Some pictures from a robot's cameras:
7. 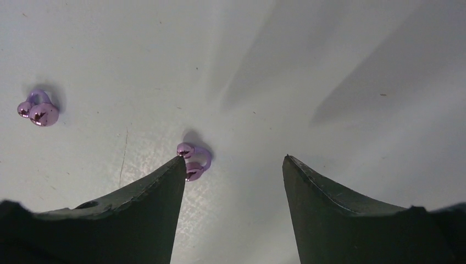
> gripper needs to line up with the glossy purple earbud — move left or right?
Left
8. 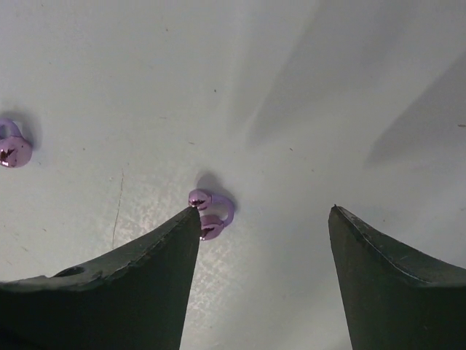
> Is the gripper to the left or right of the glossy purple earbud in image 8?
Right
